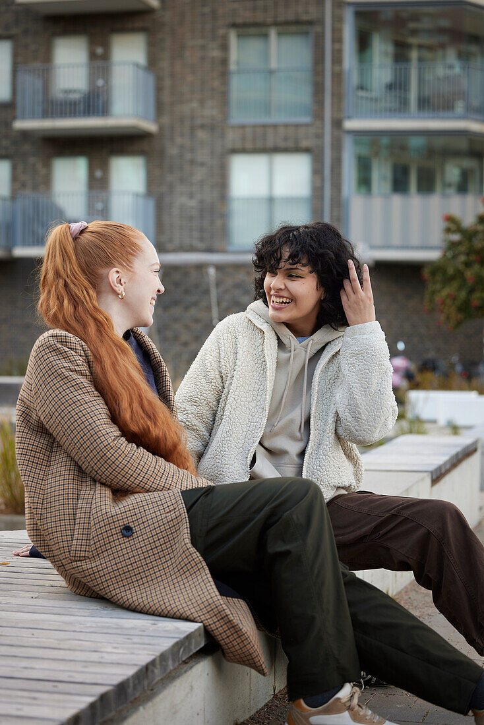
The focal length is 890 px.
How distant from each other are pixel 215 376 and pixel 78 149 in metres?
20.3

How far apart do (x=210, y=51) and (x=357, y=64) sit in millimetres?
3661

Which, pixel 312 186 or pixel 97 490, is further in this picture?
pixel 312 186

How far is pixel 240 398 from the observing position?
3420mm

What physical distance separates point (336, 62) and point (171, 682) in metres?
20.9

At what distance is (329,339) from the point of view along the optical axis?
11.8ft

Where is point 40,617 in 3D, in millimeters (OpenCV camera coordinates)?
(-581, 735, 2578)

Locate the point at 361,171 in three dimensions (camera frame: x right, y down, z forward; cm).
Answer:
(298, -476, 2227)

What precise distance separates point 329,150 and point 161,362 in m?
19.1

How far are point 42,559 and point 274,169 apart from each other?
19.1 m

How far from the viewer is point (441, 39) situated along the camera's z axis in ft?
75.5

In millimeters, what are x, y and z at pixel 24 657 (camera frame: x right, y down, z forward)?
(-542, 736, 2229)

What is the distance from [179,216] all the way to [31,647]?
20.3 metres

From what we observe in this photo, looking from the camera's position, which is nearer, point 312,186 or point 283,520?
point 283,520

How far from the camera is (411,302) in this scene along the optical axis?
74.6 ft

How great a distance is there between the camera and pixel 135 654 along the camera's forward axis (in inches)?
88.1

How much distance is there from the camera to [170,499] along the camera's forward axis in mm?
2629

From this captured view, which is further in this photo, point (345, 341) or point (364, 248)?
point (364, 248)

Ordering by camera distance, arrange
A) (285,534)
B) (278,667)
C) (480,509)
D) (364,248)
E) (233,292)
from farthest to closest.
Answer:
(233,292) > (364,248) > (480,509) > (278,667) > (285,534)

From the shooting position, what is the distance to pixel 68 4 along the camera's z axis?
2175 cm

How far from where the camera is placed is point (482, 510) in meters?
7.58

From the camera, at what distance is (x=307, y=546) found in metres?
2.58

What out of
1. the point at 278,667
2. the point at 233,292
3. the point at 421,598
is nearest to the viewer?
the point at 278,667
